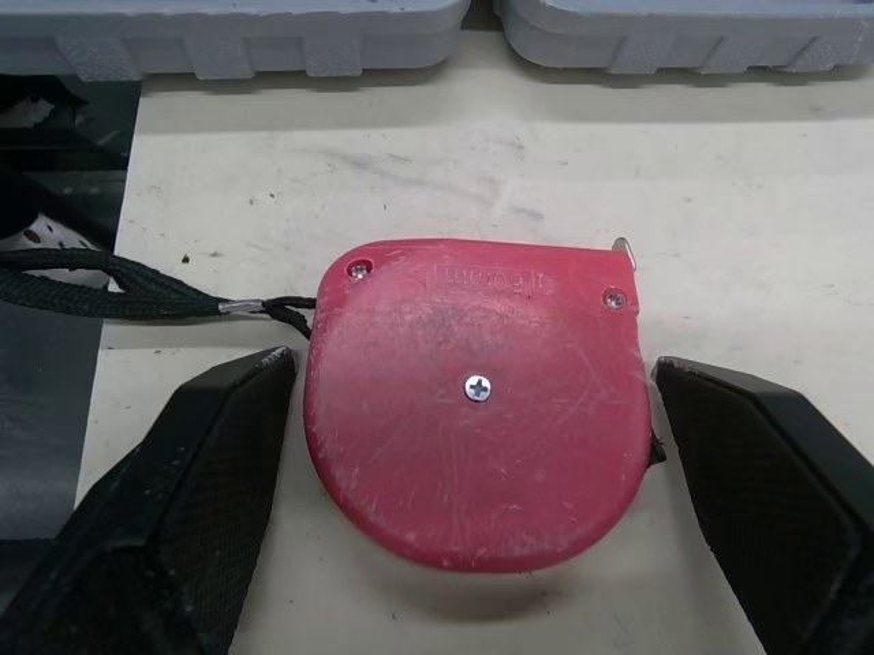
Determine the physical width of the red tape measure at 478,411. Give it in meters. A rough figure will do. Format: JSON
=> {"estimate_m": 0.05}
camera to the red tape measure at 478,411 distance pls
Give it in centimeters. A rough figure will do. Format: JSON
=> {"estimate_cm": 8}
